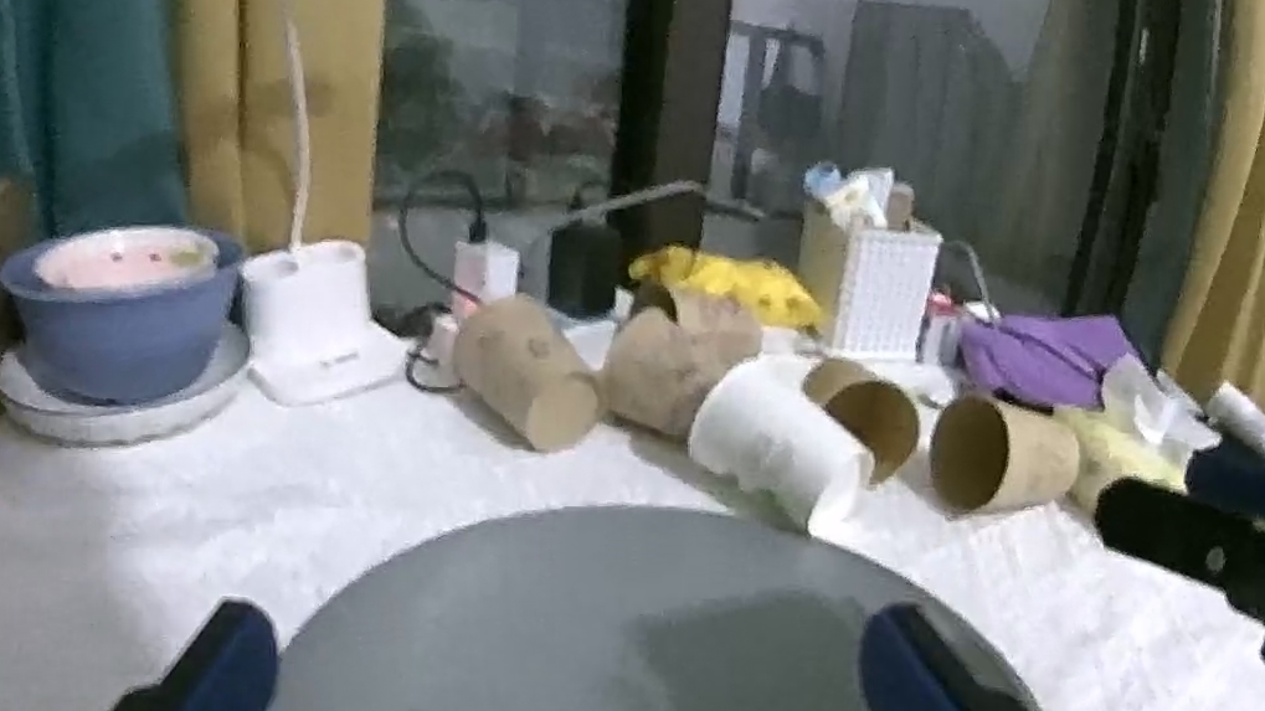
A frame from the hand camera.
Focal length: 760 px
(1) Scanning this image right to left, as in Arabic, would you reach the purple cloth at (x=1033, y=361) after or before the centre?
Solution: before
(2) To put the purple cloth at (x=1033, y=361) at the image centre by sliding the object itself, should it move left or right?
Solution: left
